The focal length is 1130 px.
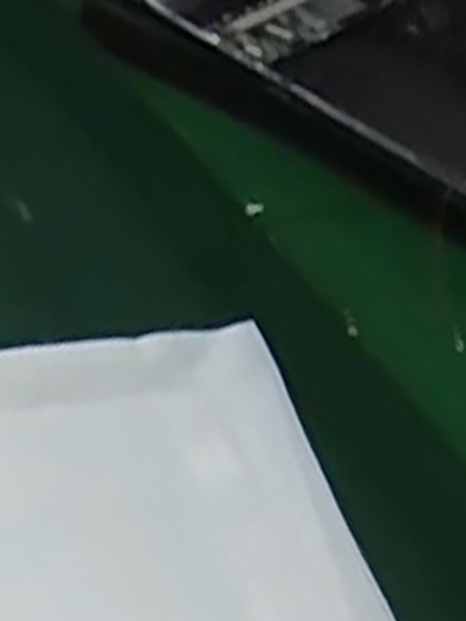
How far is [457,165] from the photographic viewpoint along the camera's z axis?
52.3 cm

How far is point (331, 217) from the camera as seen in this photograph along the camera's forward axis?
0.49m

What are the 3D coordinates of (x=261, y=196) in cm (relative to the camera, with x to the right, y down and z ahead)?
(1.2, -4.9, 50.3)

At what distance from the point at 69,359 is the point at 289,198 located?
0.541 ft

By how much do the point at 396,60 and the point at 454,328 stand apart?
7.34 inches

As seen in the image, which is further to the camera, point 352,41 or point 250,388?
point 352,41

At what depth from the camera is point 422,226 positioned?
0.48 meters

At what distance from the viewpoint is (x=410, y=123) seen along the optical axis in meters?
0.54

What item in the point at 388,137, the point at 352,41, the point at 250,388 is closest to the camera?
the point at 250,388

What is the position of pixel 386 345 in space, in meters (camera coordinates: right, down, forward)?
(0.059, 0.014, 0.443)

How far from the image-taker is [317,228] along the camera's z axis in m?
0.49

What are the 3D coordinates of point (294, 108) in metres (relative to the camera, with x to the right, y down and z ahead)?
(0.028, -0.092, 0.535)

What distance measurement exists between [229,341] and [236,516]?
74 millimetres

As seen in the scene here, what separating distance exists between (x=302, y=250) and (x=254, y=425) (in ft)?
0.45

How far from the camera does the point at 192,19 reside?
580mm

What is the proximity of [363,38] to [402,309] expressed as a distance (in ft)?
0.66

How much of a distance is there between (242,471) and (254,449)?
0.033 ft

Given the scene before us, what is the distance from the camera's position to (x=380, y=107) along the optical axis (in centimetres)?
55.0

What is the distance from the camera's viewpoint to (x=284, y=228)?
0.49 meters

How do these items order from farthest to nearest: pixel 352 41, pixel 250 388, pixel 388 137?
1. pixel 352 41
2. pixel 388 137
3. pixel 250 388

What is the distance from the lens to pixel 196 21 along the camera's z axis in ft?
1.90

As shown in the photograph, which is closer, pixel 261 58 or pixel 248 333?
pixel 248 333

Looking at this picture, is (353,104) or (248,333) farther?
(353,104)
